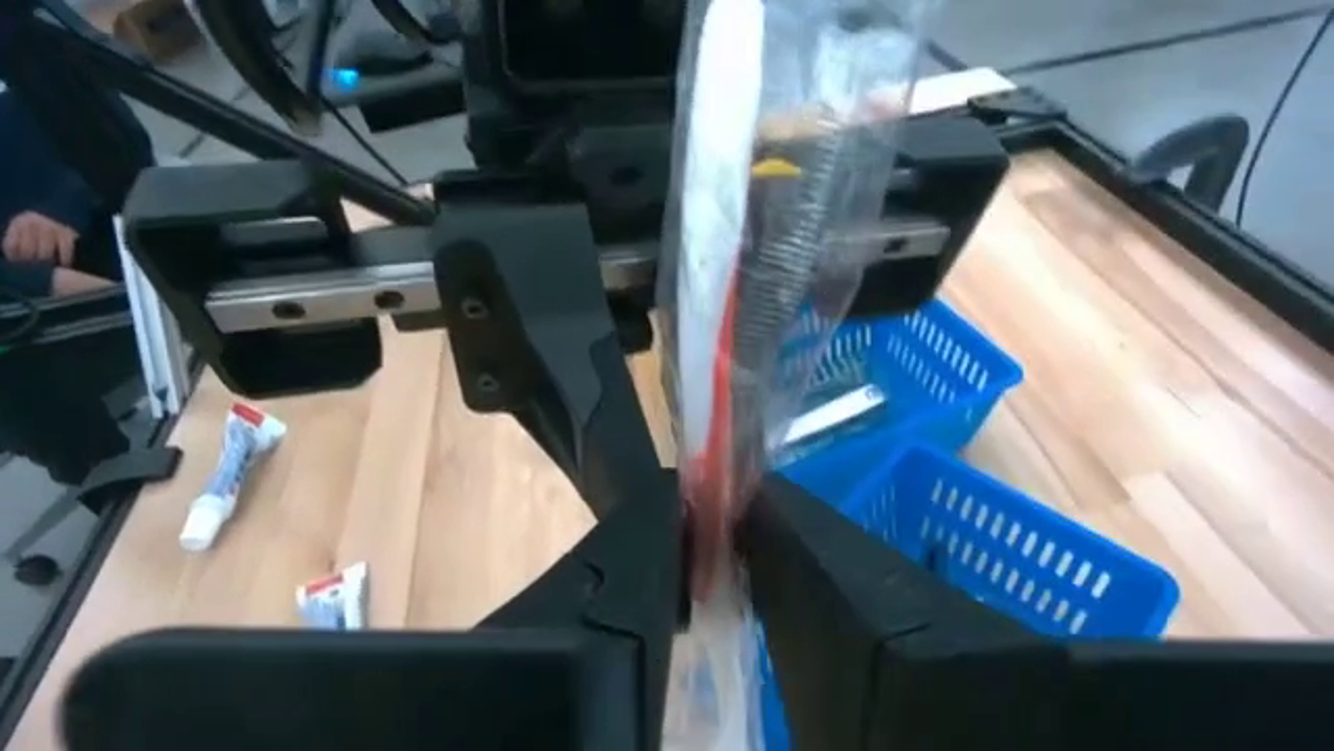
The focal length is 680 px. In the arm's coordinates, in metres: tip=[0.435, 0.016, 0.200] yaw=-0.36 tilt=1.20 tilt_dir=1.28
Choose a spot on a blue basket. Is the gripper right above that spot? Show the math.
Blue basket: pixel (1034, 564)
Where the gripper would land: (726, 492)
Offset right in the picture: about 0.119 m
Offset up in the picture: about 0.087 m (as if seen from straight overhead; perspective puts the point's pixel below the landing spot)
Picture right, in the arm's axes = (cos(yaw), sin(yaw)) = (cos(-0.36), sin(-0.36)) = (0.936, -0.352)
Picture up, in the arm's axes = (-sin(yaw), cos(yaw)) = (0.352, 0.936)
Move = offset right * picture right + offset up * picture up = 0.119 * (0.936, -0.352) + 0.087 * (0.352, 0.936) = (0.142, 0.040) m
New position = tip + move = (0.435, 0.016) + (0.142, 0.040) = (0.577, 0.056) m
Length of the move = sqrt(0.142^2 + 0.040^2) = 0.148 m
Lined up (within 0.02 m)? 0.148 >= 0.02, so no
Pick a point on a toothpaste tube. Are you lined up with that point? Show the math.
Toothpaste tube: pixel (257, 428)
Where the gripper would land: (726, 492)
Offset right in the picture: about -0.310 m
Offset up in the picture: about 0.232 m
Picture right, in the arm's axes = (cos(yaw), sin(yaw)) = (cos(-0.36), sin(-0.36)) = (0.936, -0.352)
Picture up, in the arm's axes = (-sin(yaw), cos(yaw)) = (0.352, 0.936)
Move = offset right * picture right + offset up * picture up = -0.310 * (0.936, -0.352) + 0.232 * (0.352, 0.936) = (-0.208, 0.326) m
New position = tip + move = (0.435, 0.016) + (-0.208, 0.326) = (0.227, 0.342) m
Length of the move = sqrt((-0.208)^2 + 0.326^2) = 0.387 m
Lined up (within 0.02 m)? 0.387 >= 0.02, so no
